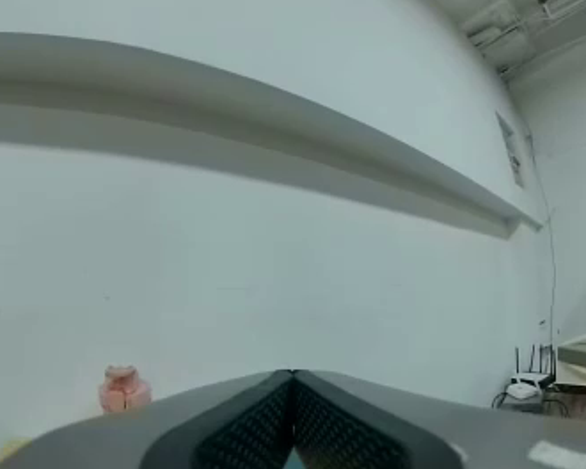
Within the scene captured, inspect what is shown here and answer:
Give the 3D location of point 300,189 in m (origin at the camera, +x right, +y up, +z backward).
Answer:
(0.023, 0.131, -0.761)

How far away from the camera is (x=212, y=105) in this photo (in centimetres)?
62.5

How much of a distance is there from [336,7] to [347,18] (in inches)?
2.13

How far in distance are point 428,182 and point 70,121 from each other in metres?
1.254

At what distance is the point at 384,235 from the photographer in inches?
35.79

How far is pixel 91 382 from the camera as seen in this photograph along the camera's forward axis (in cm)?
41.3

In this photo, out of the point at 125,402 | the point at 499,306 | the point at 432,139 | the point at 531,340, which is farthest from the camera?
the point at 531,340

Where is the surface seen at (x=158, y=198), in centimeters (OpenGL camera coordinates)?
(-29.7, 8.2, -55.8)

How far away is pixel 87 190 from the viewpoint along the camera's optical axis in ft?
1.582

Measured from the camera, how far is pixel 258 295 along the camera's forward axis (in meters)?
0.632

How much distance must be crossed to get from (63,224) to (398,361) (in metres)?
1.033

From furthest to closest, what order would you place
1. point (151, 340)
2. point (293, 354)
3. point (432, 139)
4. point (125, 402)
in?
point (432, 139)
point (293, 354)
point (151, 340)
point (125, 402)

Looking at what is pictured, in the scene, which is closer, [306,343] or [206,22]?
[206,22]

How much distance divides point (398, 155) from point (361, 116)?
0.819 ft

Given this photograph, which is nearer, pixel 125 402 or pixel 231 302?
pixel 125 402

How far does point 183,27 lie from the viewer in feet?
1.556

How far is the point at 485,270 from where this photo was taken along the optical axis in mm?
1338

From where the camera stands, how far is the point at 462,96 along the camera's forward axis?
1.243 m

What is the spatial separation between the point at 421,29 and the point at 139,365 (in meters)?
1.876

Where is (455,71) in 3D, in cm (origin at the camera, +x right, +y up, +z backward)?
(94.4, 96.5, -129.1)

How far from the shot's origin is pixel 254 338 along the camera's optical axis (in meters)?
0.606

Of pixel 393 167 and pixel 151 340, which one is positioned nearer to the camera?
pixel 151 340

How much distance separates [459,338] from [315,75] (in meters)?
1.231
